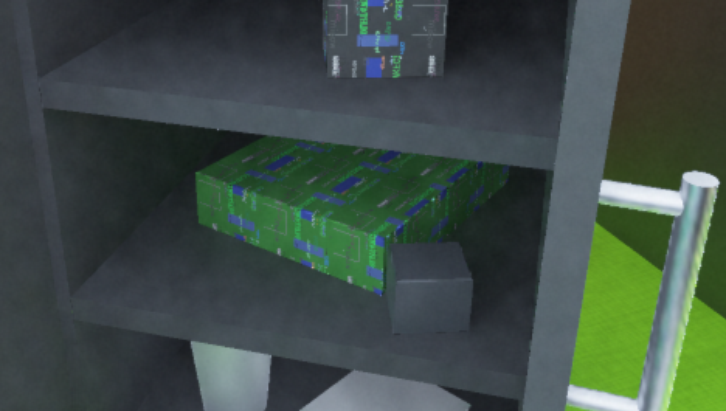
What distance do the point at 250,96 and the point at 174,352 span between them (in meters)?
0.33

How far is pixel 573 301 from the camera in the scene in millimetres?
273

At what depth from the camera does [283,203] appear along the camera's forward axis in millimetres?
556

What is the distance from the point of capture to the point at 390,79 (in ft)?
1.55

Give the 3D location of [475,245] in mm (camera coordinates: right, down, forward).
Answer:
(78, 28, 596)

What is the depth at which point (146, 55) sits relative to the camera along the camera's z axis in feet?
1.64

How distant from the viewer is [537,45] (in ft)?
1.75

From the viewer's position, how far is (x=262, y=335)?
1.666 ft

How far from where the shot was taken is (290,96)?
1.463ft

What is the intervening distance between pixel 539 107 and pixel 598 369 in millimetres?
366

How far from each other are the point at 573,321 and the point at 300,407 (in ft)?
1.37

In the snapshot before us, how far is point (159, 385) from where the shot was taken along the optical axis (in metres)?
0.68

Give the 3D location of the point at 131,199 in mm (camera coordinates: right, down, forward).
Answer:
(-162, -5, 590)
